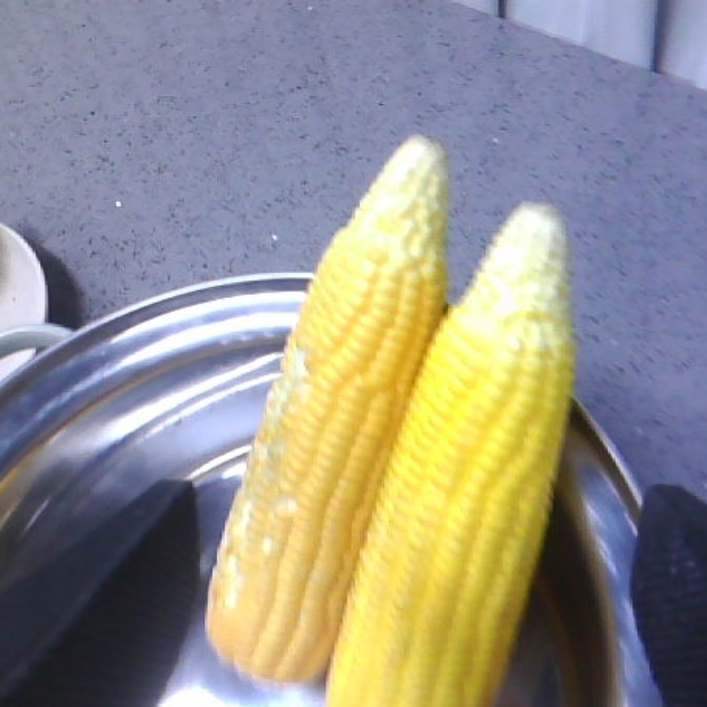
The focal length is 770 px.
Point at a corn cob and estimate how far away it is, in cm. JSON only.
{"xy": [372, 309], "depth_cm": 21.0}
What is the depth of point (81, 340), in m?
0.274
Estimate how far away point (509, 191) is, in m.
0.477
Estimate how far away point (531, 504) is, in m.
0.191
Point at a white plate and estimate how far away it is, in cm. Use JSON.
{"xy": [5, 301], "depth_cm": 45.0}
